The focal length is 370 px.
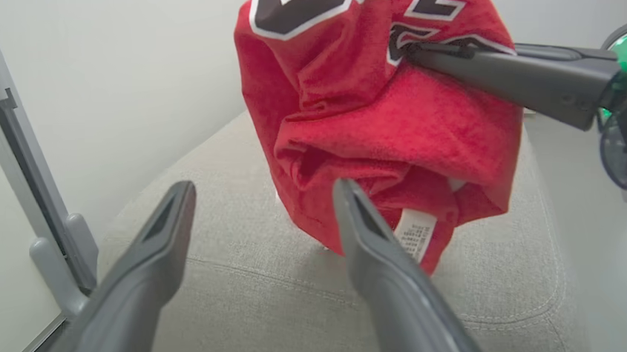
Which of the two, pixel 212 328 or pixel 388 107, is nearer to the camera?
pixel 388 107

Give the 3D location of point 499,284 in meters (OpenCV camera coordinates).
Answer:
(0.155, 0.091, 0.319)

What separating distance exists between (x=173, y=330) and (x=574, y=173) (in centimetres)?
103.7

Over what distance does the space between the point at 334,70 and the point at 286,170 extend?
64mm

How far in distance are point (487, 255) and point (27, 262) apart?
70.4 centimetres

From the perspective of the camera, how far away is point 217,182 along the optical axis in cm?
47.9

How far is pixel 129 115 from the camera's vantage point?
774 millimetres

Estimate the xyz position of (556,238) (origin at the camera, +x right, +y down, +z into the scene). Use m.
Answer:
(0.236, 0.061, 0.373)

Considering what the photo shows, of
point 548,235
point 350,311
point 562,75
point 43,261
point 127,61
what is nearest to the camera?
point 562,75

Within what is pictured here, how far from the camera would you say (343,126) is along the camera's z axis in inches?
6.79

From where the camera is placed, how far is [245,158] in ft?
1.727

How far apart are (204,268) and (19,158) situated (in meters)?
0.441

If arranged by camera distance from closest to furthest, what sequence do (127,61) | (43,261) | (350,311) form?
(350,311) → (43,261) → (127,61)

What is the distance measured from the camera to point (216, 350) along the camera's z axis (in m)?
0.393

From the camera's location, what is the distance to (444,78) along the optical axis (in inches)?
7.11

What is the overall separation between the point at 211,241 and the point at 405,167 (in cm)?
28.0

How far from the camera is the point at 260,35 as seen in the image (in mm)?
153

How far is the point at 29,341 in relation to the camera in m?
0.593

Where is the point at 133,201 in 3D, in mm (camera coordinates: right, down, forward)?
(-258, 38, 498)

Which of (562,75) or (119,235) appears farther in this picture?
(119,235)

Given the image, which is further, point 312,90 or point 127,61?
point 127,61

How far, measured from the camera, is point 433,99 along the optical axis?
176mm

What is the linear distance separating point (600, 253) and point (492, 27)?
2.657 ft
